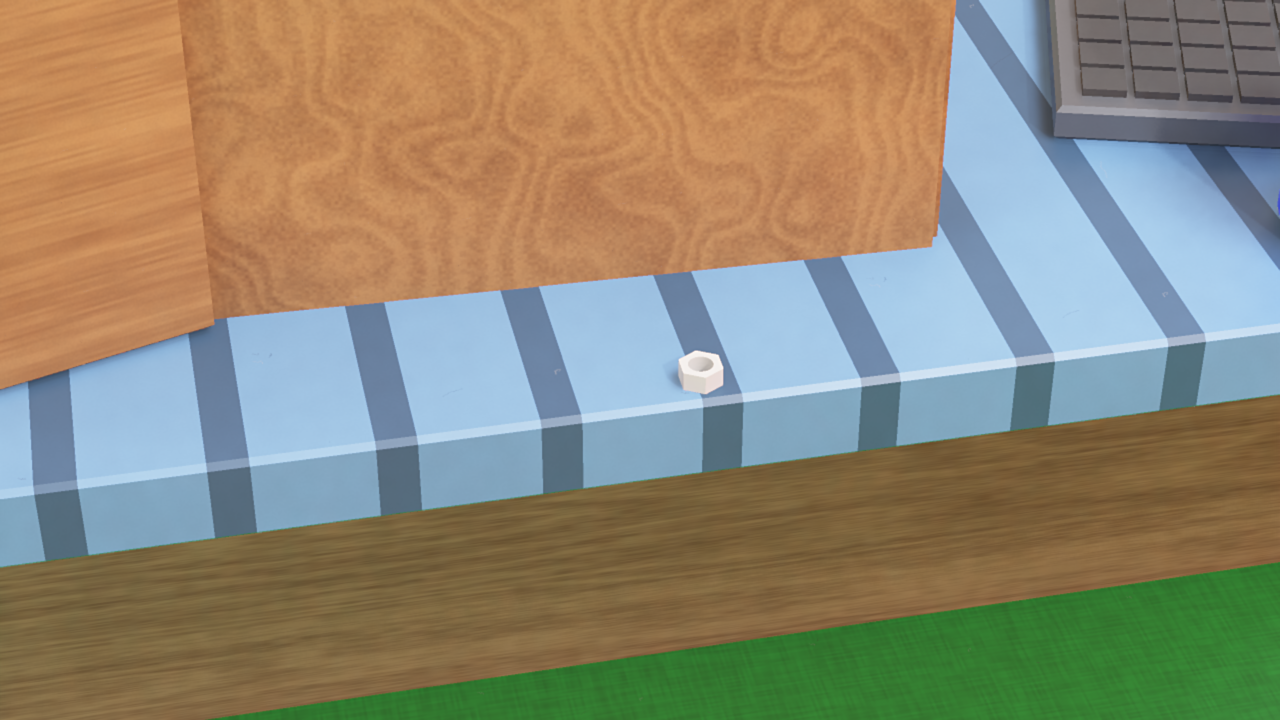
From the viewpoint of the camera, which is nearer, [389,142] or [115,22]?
[115,22]

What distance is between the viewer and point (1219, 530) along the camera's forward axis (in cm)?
208.8

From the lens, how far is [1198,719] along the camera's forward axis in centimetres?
197.5

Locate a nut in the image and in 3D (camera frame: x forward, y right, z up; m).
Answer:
(700, 372), at (0.834, 0.019, -0.004)

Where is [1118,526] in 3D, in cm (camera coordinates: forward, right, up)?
(206.2, 37.5, -13.0)

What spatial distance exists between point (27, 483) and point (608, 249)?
0.681ft

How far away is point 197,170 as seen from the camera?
2.742 feet

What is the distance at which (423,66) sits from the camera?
829mm

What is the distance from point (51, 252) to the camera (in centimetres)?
81.6

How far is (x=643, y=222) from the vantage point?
878 millimetres

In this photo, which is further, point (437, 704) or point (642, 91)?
point (437, 704)

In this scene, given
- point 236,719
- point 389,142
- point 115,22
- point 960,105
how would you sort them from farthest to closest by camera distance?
1. point 236,719
2. point 960,105
3. point 389,142
4. point 115,22

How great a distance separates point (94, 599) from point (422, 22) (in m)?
1.148

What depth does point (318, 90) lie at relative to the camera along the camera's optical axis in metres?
0.827

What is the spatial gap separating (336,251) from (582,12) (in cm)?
11.5

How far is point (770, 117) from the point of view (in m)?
0.863

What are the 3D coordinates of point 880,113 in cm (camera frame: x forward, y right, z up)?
(86.9, 7.9, 8.1)

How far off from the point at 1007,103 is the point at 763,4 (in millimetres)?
177
